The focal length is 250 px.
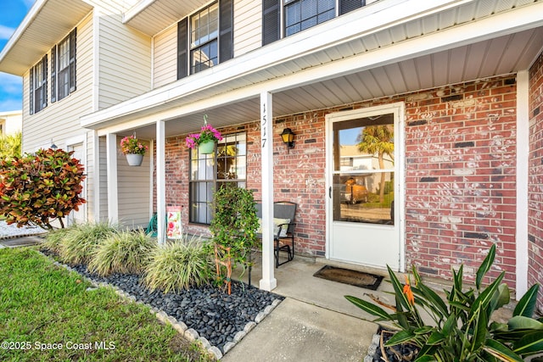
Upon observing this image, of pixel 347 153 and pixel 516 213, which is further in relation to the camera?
pixel 347 153

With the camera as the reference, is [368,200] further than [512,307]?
Yes

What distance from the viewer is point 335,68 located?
2.33 meters

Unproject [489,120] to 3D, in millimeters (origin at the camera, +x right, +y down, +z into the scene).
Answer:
(2382, -659, 2701)

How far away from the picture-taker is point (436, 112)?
298cm

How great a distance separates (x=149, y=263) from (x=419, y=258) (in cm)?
338

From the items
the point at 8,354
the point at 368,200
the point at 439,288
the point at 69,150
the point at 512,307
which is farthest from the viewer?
the point at 69,150

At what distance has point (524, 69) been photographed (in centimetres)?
246

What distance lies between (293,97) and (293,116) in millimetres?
822

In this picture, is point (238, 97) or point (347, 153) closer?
point (238, 97)

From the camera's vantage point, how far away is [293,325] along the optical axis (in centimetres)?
215

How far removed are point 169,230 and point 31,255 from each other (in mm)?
2413

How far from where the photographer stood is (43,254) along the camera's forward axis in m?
4.08

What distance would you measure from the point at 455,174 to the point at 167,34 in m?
6.48

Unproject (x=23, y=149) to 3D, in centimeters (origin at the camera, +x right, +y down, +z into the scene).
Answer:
(-832, -105, 827)

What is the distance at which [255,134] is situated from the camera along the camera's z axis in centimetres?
462

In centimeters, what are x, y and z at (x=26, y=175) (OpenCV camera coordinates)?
(-442, -9, 446)

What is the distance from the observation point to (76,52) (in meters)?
5.94

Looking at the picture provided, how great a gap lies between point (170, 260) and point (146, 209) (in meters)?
3.84

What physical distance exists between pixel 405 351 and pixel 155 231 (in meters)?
5.24

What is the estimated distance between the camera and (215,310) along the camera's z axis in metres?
2.30

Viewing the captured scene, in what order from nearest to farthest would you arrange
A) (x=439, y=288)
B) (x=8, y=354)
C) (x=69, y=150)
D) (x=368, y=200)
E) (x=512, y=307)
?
(x=8, y=354) → (x=512, y=307) → (x=439, y=288) → (x=368, y=200) → (x=69, y=150)

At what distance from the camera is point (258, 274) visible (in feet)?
10.8
